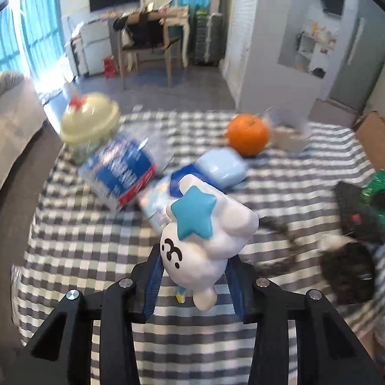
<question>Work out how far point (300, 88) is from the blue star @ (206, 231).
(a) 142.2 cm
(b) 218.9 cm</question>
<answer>a</answer>
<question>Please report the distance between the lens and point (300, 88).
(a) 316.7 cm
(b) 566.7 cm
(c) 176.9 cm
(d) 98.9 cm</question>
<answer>d</answer>
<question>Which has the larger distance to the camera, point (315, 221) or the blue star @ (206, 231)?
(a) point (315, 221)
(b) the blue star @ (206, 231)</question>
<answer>a</answer>
